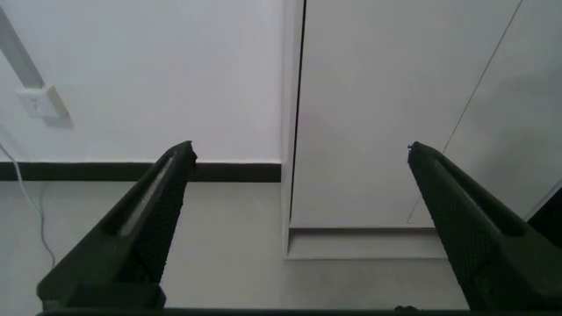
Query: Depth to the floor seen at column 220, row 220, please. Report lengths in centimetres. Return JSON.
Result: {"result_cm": 80.8}
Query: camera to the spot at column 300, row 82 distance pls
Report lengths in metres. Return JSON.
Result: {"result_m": 0.414}
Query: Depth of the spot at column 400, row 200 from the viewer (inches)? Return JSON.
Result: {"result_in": 23.5}
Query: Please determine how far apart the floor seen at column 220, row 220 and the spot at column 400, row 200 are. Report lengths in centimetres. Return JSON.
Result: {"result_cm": 47.9}
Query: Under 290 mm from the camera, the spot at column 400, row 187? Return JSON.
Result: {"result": false}
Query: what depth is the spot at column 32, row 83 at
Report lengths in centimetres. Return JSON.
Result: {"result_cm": 68.4}
